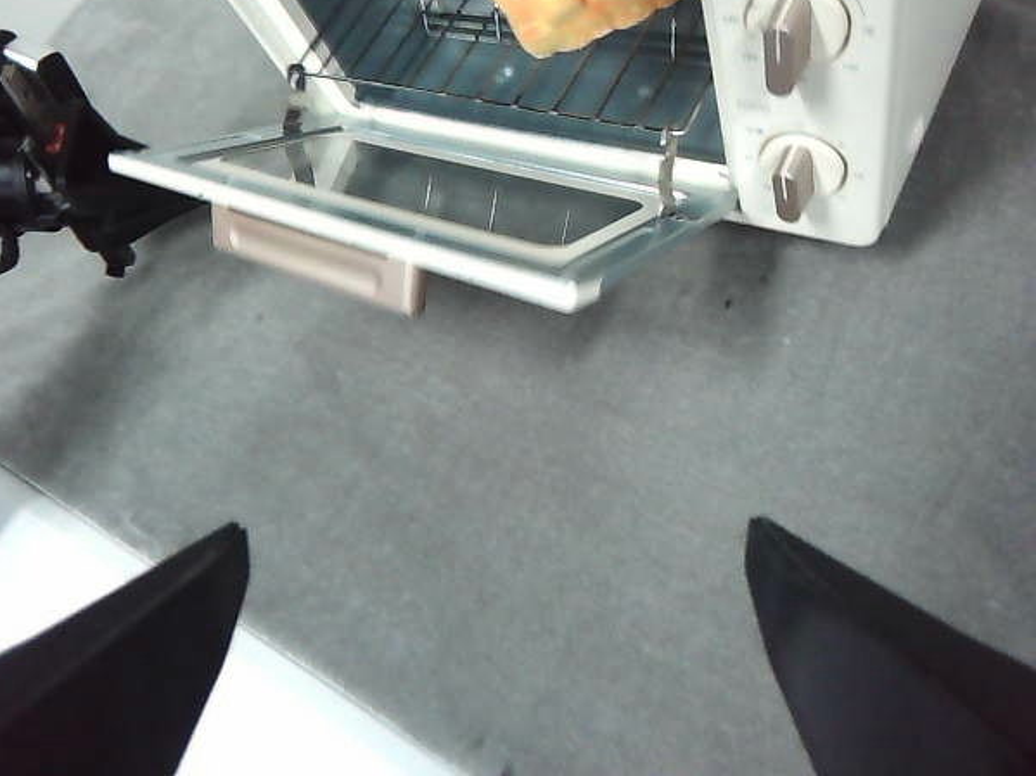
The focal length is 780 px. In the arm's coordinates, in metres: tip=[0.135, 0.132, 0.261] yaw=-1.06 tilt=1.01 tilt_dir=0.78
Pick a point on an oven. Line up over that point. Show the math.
Oven: at (768, 102)
Spot straight below the gripper: (733, 746)
Offset right in the picture ≈ 0.066 m
Offset up in the picture ≈ 0.215 m
Picture right, in the arm's axes = (cos(yaw), sin(yaw)) = (cos(-1.06), sin(-1.06)) = (0.489, -0.872)
Picture up, in the arm's axes = (-sin(yaw), cos(yaw)) = (0.872, 0.489)
Move = offset right · picture right + offset up · picture up = 0.066 · (0.489, -0.872) + 0.215 · (0.872, 0.489) = (0.220, 0.048) m
Goal = tip + move = (0.135, 0.132) + (0.220, 0.048) = (0.355, 0.180) m
Length of the move = √(0.220² + 0.048²) = 0.225 m
Already lined up (within 0.02 m)? 0.225 ≥ 0.02, so no
